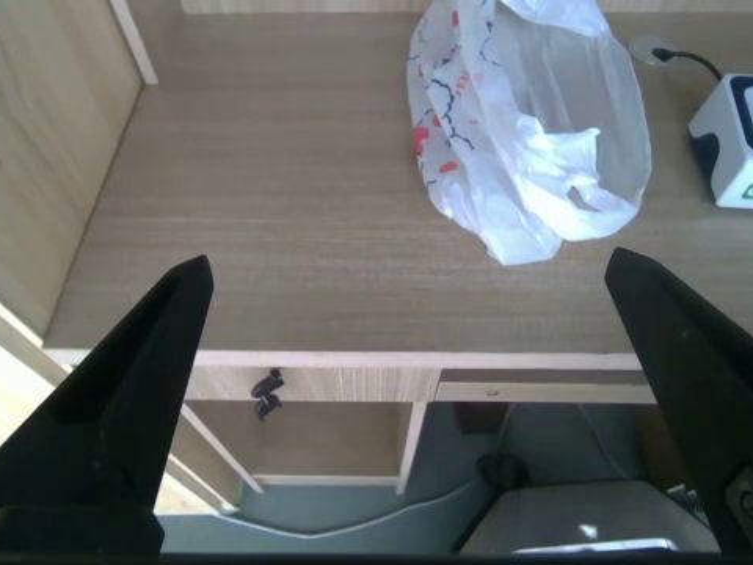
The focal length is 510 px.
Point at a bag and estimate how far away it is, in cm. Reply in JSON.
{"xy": [524, 116], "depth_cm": 34.8}
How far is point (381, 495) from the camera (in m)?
0.991
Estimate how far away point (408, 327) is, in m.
0.398
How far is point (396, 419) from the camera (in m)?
0.960
